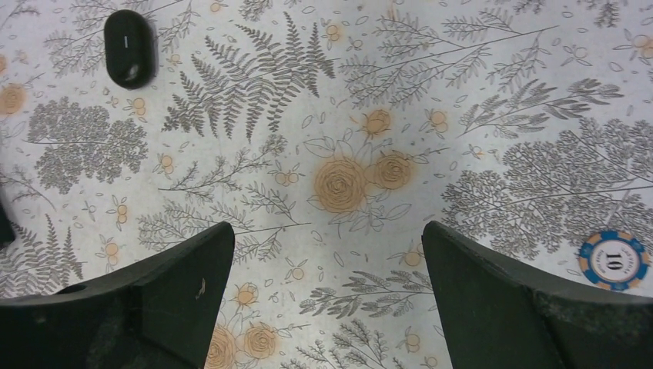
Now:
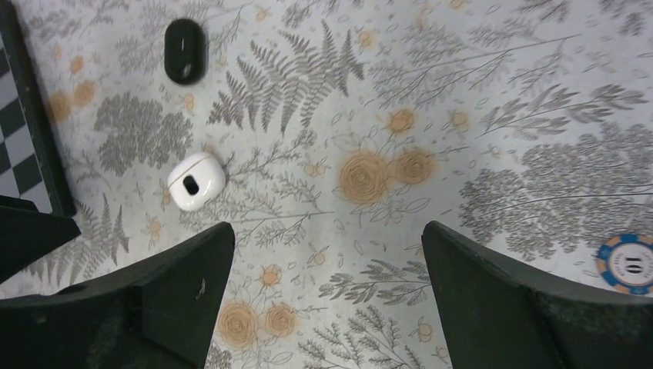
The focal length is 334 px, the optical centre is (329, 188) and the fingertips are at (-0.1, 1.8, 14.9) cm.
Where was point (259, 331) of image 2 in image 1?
[238, 354]
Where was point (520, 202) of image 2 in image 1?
[503, 203]
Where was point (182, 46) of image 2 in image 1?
[125, 42]
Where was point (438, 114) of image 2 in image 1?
[415, 114]
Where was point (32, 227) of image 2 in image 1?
out of view
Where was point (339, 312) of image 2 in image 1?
[322, 328]
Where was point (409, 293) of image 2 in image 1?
[394, 303]
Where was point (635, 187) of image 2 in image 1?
[613, 184]
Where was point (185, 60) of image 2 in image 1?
[130, 59]
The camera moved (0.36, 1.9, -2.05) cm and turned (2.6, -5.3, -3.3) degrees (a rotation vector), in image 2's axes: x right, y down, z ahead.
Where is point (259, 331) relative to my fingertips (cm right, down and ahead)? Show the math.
Same point in image 1: (238, 354)
Lens distortion: small
With the camera's turn undone = (238, 354) rotated by (-2.6, 5.3, 3.3) degrees = (259, 365)
Parallax in y = 365 − 331 = 34 px
Pixels from centre = 365 − 188 = 177 px
Depth = (focal length × move down − pixels from centre × move ahead) / parallax = (334 × 1.9 − 177 × (-2.05)) / 34 = (634.6 − (-362.85)) / 34 = 997.45 / 34 = 29.3 cm
Right of the camera = (x − centre x) × depth / focal length = (259 − 329) × 29.3 / 334 = -6.1 cm
Down from the camera = (y − centre y) × depth / focal length = (331 − 188) × 29.3 / 334 = 12.5 cm
Offset = (right, down, depth) − fingertips = (-6.1, 12.5, 29.3) − (-0.1, 1.8, 14.9) = (-6.0, 10.7, 14.4) cm
Is that point where the fingertips would close? no
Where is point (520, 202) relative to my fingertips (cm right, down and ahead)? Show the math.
Same point in image 1: (503, 203)
Lens distortion: small
With the camera's turn undone = (503, 203) rotated by (-2.6, 5.3, 3.3) degrees = (543, 231)
Parallax in y = 231 − 202 = 29 px
Pixels from centre = 231 − 188 = 43 px
Depth = (focal length × move down − pixels from centre × move ahead) / parallax = (334 × 1.9 − 43 × (-2.05)) / 29 = (634.6 − (-88.15)) / 29 = 722.75 / 29 = 24.9 cm
Right of the camera ≈ 14.4 cm
Down from the camera ≈ 1.1 cm
Offset = (right, down, depth) − fingertips = (14.4, 1.1, 24.9) − (-0.1, 1.8, 14.9) = (14.5, -0.7, 10.0) cm
Is that point where the fingertips would close? no
